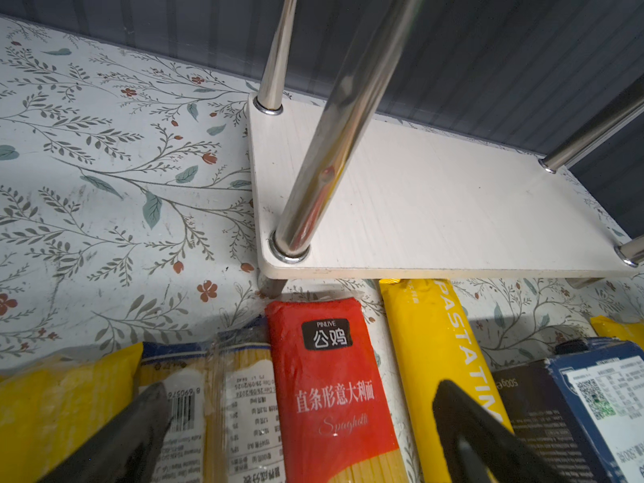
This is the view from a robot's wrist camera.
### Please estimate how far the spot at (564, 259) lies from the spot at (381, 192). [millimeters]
My estimate is 230 mm.

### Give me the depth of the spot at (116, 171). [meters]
It's roughly 0.243 m from the lens.

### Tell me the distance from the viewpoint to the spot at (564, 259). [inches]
12.8 in from the camera.

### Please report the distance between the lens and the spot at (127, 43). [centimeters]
About 37.6 cm from the camera.

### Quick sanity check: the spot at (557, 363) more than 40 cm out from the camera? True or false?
false

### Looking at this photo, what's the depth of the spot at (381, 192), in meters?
0.269 m, roughly.

